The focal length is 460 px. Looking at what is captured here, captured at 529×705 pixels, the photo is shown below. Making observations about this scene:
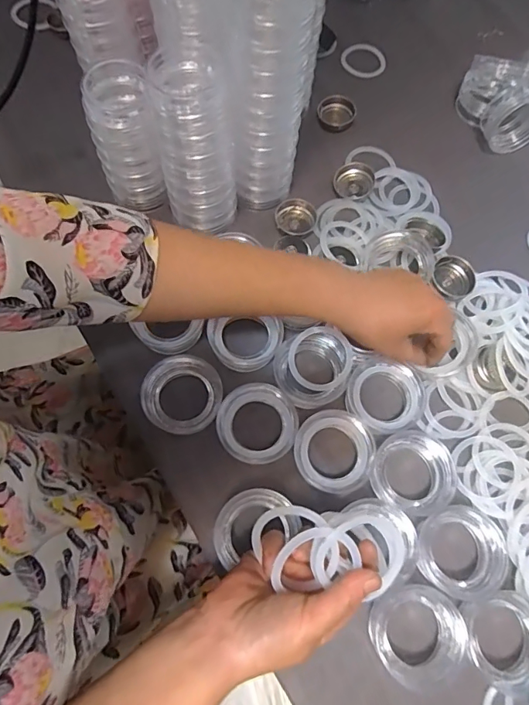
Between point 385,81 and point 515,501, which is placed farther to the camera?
point 385,81

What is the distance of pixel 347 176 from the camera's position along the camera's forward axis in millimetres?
519

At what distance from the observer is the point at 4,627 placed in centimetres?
22.7

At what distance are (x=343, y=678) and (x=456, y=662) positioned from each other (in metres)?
0.087

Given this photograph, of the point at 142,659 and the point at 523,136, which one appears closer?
the point at 142,659

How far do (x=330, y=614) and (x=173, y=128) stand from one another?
364 millimetres

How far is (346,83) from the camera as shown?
0.596 metres

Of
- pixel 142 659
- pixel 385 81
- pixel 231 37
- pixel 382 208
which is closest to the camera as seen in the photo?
pixel 142 659

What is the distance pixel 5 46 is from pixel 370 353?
2.087ft

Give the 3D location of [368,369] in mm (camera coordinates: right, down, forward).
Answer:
(96, 15, 424)

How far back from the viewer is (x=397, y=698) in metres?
0.346

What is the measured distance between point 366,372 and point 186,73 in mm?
296

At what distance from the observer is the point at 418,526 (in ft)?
1.260

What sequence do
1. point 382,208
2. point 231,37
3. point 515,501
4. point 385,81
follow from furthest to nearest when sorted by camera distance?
point 385,81
point 382,208
point 515,501
point 231,37

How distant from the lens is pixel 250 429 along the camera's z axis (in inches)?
16.66

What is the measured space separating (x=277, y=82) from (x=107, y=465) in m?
0.406

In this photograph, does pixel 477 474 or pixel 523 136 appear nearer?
pixel 477 474

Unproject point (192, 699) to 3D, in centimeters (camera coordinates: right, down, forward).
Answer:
(-4.0, 19.4, 25.6)

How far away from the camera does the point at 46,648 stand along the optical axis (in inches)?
10.11

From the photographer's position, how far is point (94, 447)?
1.620 ft

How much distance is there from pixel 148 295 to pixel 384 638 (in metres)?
0.321

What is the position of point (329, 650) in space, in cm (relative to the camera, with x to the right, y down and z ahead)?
(5.2, 23.7, 36.4)

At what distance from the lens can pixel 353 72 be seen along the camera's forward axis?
23.64 inches
